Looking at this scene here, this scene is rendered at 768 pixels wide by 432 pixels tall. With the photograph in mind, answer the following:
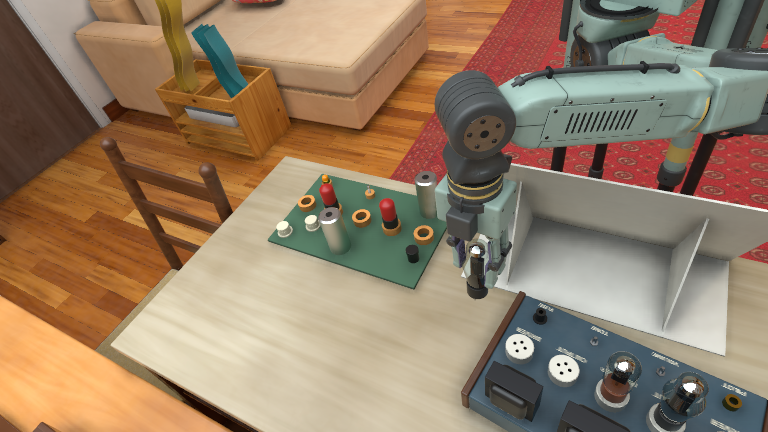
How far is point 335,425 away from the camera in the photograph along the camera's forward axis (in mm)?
716

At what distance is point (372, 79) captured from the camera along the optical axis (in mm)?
2546

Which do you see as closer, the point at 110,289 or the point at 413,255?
the point at 413,255

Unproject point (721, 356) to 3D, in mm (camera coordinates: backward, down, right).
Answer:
(-692, 212, 510)

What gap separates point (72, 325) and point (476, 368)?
2002mm

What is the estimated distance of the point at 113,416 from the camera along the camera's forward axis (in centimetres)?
85.4

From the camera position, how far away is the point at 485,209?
0.516 m

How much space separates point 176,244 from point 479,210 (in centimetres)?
114.8

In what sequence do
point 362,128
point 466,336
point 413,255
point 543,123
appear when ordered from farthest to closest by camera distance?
1. point 362,128
2. point 413,255
3. point 466,336
4. point 543,123

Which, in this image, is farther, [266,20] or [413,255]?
[266,20]

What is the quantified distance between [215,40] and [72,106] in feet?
4.494

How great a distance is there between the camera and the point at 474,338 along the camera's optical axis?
0.778 meters

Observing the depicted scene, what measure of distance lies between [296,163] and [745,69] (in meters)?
0.935

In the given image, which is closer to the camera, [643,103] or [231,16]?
[643,103]

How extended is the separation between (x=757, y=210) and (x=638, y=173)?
1.669m

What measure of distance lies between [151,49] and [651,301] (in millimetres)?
2731

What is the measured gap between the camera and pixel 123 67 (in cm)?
283.3

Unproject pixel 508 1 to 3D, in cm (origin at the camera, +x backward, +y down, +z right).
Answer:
(-349.9, -164.0, 95.2)

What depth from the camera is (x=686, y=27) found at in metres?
2.822

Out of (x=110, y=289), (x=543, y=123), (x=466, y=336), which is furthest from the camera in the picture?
(x=110, y=289)

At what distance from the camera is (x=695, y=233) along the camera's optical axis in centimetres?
66.7

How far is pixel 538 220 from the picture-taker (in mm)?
929

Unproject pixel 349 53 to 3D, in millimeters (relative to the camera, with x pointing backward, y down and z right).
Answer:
(-2390, -849, -180)
